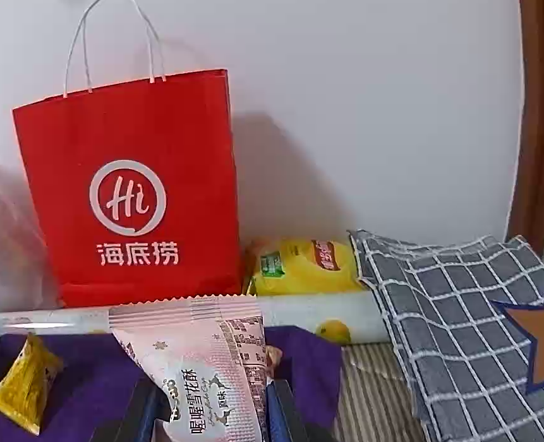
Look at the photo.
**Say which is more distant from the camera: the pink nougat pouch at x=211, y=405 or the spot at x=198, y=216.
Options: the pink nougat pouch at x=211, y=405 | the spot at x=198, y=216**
the spot at x=198, y=216

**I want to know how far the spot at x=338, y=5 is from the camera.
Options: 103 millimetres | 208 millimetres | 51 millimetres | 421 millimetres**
421 millimetres

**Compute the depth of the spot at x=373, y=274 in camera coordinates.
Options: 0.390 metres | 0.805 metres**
0.390 metres

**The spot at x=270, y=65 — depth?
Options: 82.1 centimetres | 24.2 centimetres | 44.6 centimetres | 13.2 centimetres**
44.6 centimetres

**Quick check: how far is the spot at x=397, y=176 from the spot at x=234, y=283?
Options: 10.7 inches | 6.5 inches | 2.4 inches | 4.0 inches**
10.7 inches

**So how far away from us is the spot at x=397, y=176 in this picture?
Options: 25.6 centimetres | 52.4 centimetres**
52.4 centimetres

